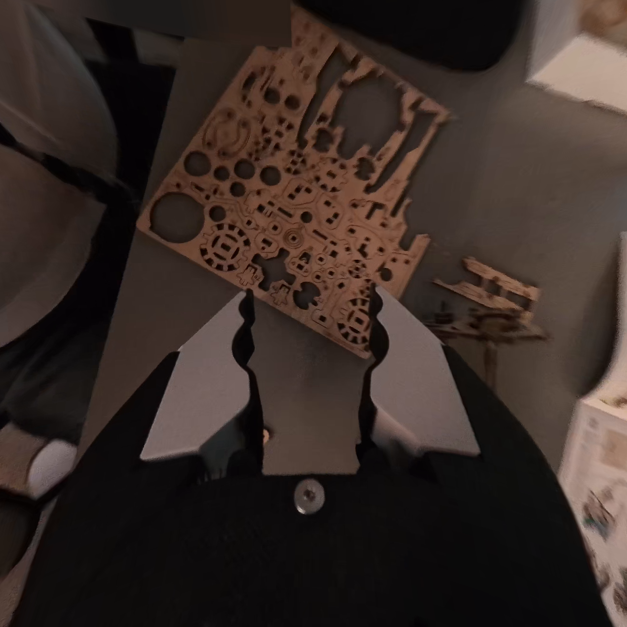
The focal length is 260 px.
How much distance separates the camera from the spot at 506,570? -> Close to 4.1cm.
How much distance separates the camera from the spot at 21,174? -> Close to 17.2cm.
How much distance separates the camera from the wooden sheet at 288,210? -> Close to 17.1cm.
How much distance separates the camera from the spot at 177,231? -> Close to 16.2cm.
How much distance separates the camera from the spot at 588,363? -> Close to 20.8cm.
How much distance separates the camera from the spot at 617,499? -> Close to 20.5cm.
